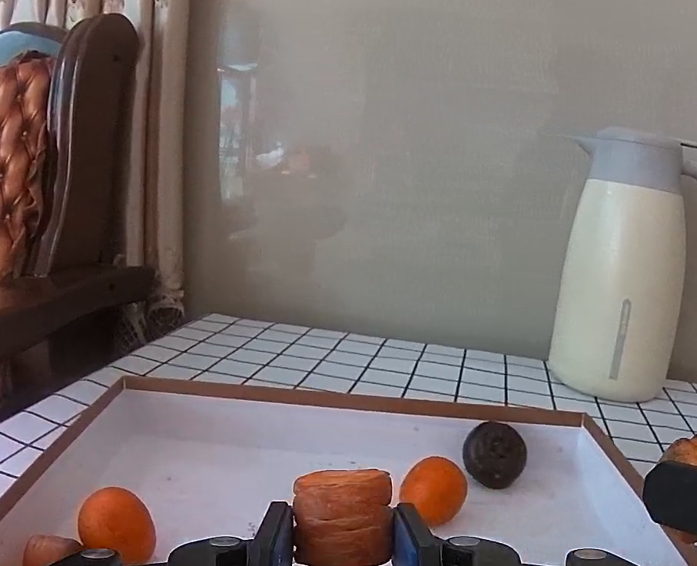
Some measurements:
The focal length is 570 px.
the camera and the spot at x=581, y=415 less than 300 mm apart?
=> No
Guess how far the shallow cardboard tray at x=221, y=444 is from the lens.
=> Approx. 379 mm
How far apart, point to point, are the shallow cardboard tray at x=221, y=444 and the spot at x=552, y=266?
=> Approx. 455 mm
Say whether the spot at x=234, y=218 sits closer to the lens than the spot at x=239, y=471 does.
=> No
